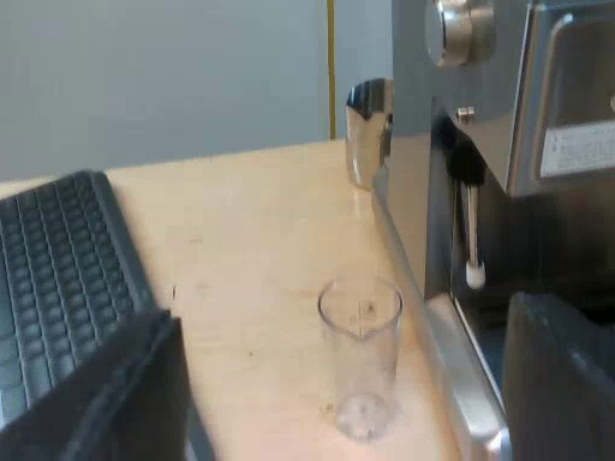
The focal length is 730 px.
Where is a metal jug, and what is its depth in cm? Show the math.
Location: (366, 130)
Edge pixels: (369, 79), (369, 190)
Apparent size = 190 − 79 = 111 px
Real size ≈ 10.9 cm
Distance = focal length × real size / apparent size = 730 × 10.9 / 111 = 71.7 cm
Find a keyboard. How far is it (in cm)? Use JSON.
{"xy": [54, 274], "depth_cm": 63.3}
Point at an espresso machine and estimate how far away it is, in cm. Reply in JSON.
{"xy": [559, 41], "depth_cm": 29.2}
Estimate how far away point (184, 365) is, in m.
0.117
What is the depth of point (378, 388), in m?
0.473
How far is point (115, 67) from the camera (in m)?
1.030
